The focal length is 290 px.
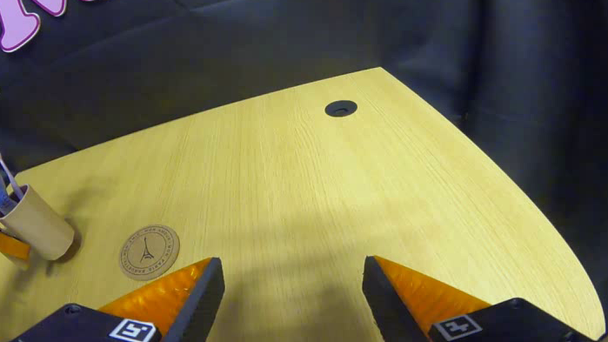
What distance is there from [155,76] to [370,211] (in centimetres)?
45.9

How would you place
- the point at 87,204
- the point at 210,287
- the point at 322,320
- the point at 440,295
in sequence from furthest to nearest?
the point at 87,204 → the point at 322,320 → the point at 210,287 → the point at 440,295

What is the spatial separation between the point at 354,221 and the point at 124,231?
0.998 ft

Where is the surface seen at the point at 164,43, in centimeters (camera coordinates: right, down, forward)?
(-24.3, -24.9, 39.7)

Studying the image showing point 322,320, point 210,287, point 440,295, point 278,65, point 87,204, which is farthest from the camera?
point 278,65

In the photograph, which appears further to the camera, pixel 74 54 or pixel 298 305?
pixel 74 54

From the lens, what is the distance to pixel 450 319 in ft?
0.250

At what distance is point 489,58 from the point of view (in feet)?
1.311

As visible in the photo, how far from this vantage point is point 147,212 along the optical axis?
35.0cm

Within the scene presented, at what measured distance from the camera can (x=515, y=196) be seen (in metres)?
0.239

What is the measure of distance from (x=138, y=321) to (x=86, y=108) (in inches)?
23.09

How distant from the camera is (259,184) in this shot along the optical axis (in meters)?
0.358

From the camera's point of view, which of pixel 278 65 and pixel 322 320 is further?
pixel 278 65

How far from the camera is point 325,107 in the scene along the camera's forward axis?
1.550 ft

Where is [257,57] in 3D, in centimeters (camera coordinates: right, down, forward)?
(-8.5, -23.8, 47.6)

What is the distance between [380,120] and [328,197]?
0.579ft

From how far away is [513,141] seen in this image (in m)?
0.436

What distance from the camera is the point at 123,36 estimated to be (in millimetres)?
355

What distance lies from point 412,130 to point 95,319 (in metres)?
0.404

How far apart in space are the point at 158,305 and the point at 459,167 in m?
0.325

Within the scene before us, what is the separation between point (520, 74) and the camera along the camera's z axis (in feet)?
1.174

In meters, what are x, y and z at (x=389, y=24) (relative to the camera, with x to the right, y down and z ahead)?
(0.172, -0.315, 0.456)

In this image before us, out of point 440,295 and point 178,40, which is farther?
point 178,40
